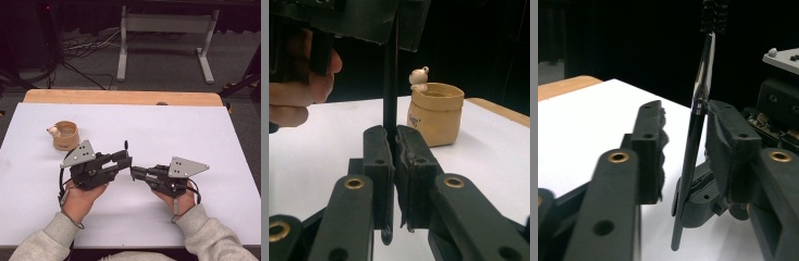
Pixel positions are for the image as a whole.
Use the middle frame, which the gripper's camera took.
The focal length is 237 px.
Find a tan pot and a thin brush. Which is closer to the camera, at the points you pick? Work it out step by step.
Tan pot: pixel (436, 114), depth ≈ 32.3 cm
Thin brush: pixel (390, 82), depth ≈ 8.4 cm
Depths: 8.4 < 32.3
Closer to the camera: thin brush
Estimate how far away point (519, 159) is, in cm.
31.9
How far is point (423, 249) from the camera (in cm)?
19.0
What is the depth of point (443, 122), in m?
0.326
